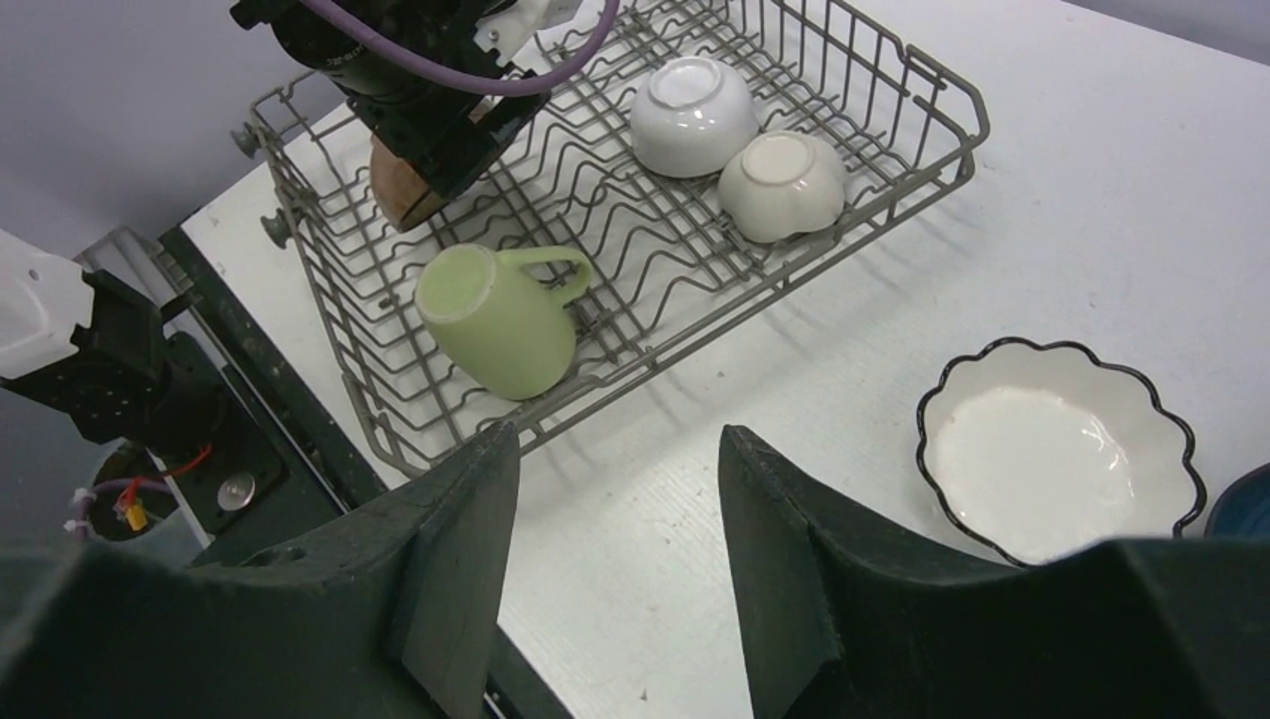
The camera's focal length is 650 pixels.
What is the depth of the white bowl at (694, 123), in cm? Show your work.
Actual span ~ 10.4 cm
Edges: (644, 165), (737, 71)
Span in pixels = sqrt((737 - 644)**2 + (165 - 71)**2) = 132 px
Distance = focal length * actual span / span in pixels = 650 * 10.4 / 132 = 51.2 cm
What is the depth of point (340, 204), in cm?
61.7
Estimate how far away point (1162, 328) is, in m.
0.419
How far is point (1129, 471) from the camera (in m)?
0.372
